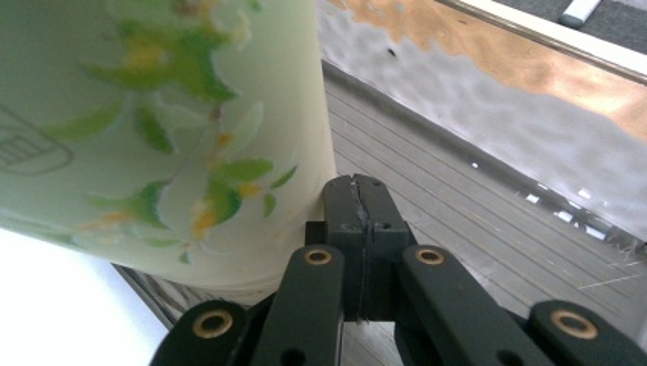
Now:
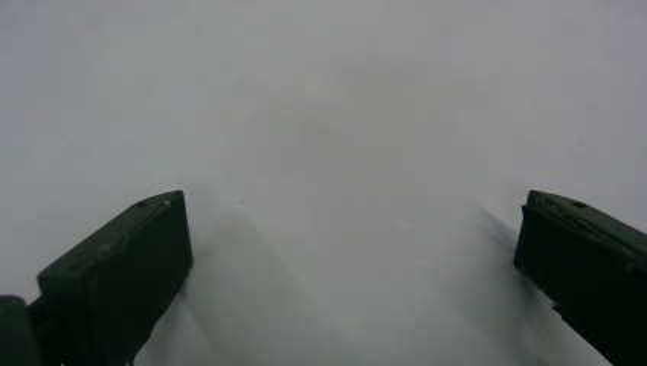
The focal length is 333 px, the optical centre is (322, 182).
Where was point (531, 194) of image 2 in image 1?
on the gripper
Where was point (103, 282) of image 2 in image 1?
on the gripper
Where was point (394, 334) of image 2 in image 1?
out of view
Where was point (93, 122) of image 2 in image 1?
out of view
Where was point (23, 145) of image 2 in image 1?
out of view
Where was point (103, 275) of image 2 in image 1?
on the gripper
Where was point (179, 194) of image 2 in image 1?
on the gripper
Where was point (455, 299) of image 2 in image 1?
out of view
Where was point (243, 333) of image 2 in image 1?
out of view
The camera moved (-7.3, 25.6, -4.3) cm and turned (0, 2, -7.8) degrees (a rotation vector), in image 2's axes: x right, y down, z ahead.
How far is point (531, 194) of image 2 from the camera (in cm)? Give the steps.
Match in image 1: it moves with the camera, so can't triangulate
Estimated depth ≈ 8.1 cm
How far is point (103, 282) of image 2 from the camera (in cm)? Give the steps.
Match in image 1: it moves with the camera, so can't triangulate
Estimated depth ≈ 5.6 cm
